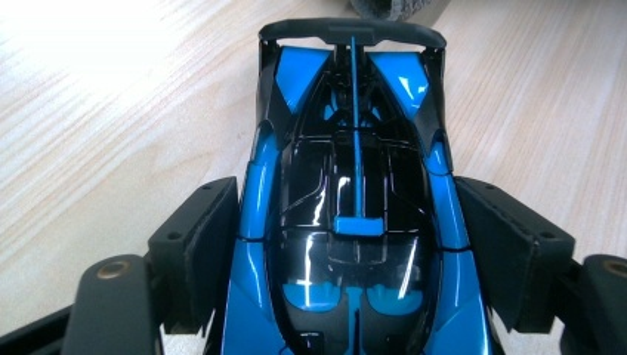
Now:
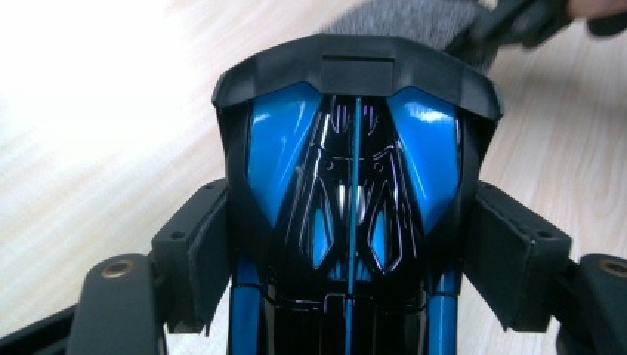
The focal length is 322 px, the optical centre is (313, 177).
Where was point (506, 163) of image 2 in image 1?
[570, 63]
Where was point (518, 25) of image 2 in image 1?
out of view
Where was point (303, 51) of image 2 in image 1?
moved
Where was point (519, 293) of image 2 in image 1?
on the gripper
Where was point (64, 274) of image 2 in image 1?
[22, 194]
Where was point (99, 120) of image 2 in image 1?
[63, 21]
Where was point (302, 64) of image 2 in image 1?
moved
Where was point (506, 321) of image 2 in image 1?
on the gripper
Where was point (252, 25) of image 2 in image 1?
out of view
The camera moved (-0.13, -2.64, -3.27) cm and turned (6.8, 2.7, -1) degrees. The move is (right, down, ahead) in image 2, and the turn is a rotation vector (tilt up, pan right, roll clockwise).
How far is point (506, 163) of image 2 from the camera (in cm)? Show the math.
Match in image 1: (570, 63)
Lens distortion: small
Corrected for the turn = (570, 63) rotated by (-6.8, -2.7, 1) degrees = (540, 112)
Shift in y = 112 − 163 = -51 px
Pixels from centre = 112 − 177 = -65 px
Depth = (focal length × move down − pixels from centre × move ahead) / shift = (322 × (-2.64) − (-65) × (-3.27)) / (-51) = (-850.08 − 212.55) / (-51) = -1062.63 / (-51) = 20.8 cm
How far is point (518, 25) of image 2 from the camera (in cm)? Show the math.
Match in image 1: out of view, so can't triangulate
Estimated depth ≈ 16.5 cm
